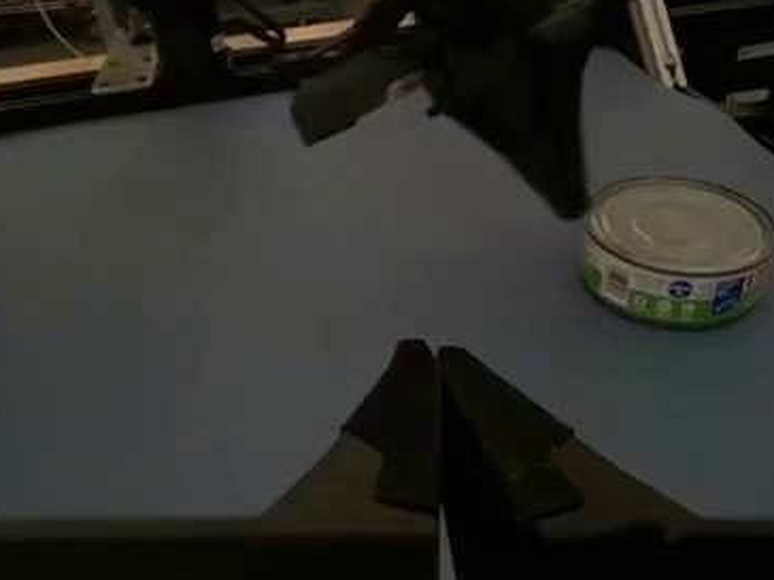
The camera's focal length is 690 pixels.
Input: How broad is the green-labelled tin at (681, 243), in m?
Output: 0.076 metres
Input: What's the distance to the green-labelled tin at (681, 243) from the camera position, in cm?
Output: 30.5 centimetres
